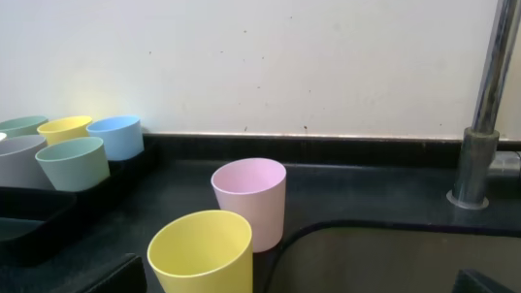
- Measure the sideways offset of the pink cup from the jaws. [cm]
- 4.9 cm left.
- How much does the wrist need to advance for the fingertips to be even with the pink cup (cm)?
- 18.6 cm.
